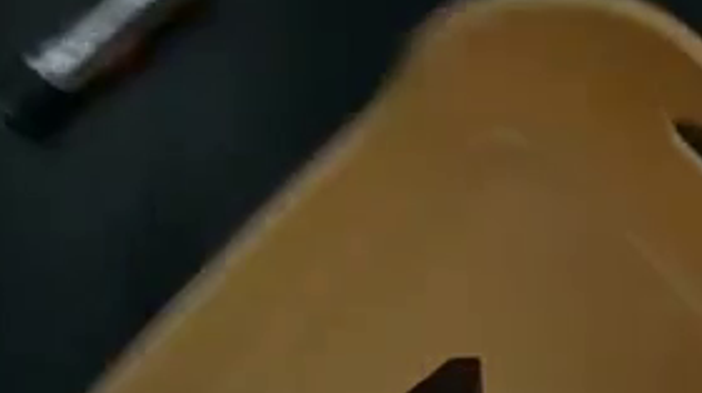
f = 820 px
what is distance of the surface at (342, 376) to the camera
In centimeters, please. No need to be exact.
15 centimeters.
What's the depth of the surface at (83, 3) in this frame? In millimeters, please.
163 millimeters.
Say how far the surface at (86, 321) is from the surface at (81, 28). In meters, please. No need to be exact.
0.05 meters.
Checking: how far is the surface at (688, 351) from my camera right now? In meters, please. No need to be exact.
0.15 meters.
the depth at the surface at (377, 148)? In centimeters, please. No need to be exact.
14 centimeters.
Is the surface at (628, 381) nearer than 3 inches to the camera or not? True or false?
False.
